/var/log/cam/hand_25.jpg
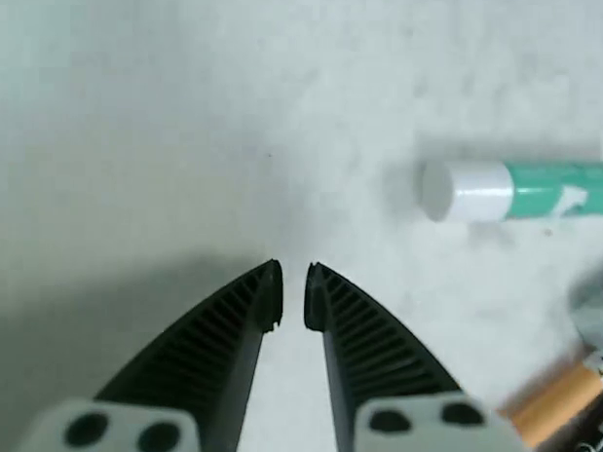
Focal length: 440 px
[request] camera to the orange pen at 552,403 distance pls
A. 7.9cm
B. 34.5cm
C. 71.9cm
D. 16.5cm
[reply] D
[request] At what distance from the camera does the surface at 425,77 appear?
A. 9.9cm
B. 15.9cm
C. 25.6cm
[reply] B
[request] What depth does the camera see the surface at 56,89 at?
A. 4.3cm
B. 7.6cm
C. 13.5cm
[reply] C
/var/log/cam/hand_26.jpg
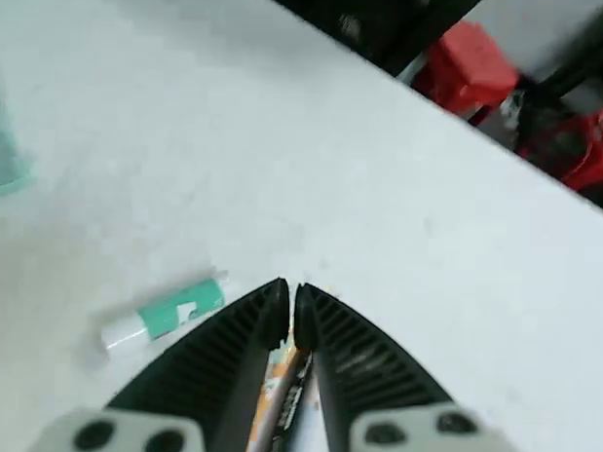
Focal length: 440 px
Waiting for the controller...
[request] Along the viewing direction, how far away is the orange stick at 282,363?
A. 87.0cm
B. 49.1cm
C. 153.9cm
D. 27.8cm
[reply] D
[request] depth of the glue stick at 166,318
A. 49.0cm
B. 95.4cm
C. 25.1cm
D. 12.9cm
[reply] C
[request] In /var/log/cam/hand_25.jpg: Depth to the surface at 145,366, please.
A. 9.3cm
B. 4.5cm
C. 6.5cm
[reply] A
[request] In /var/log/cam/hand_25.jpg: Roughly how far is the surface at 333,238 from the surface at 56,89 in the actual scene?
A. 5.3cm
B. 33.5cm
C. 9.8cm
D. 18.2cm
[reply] C
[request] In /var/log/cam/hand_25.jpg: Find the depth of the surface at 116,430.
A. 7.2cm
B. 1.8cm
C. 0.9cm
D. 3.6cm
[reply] A
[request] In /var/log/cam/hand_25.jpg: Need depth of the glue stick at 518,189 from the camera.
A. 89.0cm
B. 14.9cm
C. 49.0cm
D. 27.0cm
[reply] B
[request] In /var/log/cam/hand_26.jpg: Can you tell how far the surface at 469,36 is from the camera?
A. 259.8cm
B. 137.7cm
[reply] B
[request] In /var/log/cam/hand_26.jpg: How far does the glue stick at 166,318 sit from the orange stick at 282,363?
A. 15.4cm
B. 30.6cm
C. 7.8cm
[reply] C
